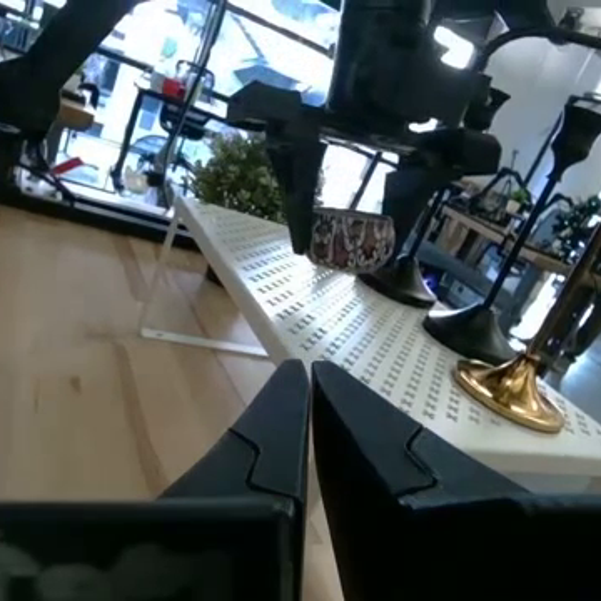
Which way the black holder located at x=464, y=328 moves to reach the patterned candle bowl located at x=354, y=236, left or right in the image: left.
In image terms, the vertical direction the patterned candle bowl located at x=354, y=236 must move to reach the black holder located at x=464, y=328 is down.
